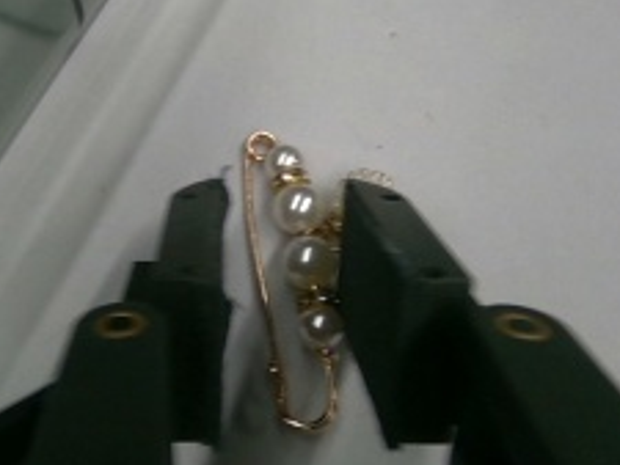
How far back from the lens is the surface at (174, 235) (millimetres)? Answer in JSON.
=> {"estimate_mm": 81}
How much distance lies between the surface at (522, 163) and the surface at (312, 158), point to point (millimetres)? Answer in JSON.
=> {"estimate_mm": 44}
Distance of the surface at (351, 81) from the lens (millimetres)? Answer in JSON.
=> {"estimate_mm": 132}
When you look at this picture and think about how far things are from the camera, which would you say is nearer, the surface at (373, 4) or the surface at (238, 273)? Answer in JSON.
=> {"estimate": "surface at (238, 273)"}
I need the actual distance from the surface at (373, 4) to the surface at (174, 235), not the on-screen one. (in millimetres) Answer in JSON.
=> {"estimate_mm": 87}
I need to know if the surface at (125, 42) is closer than 64mm to the camera. Answer in JSON.
=> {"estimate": false}
Q: distance between the surface at (125, 42) and the surface at (238, 273) (millimetres)? Answer in JSON.
=> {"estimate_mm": 59}
At what distance from the camera does the surface at (312, 158) appear (millimetres)? Answer in JSON.
=> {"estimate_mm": 124}
